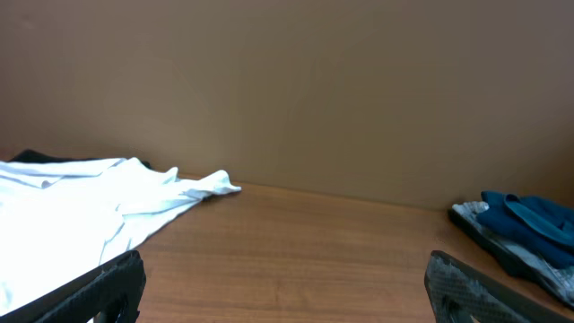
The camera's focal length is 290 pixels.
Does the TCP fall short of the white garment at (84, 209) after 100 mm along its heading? yes
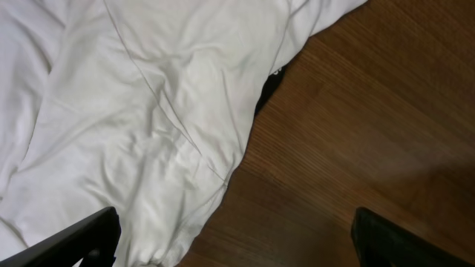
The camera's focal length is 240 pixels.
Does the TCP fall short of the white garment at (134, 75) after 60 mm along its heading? yes
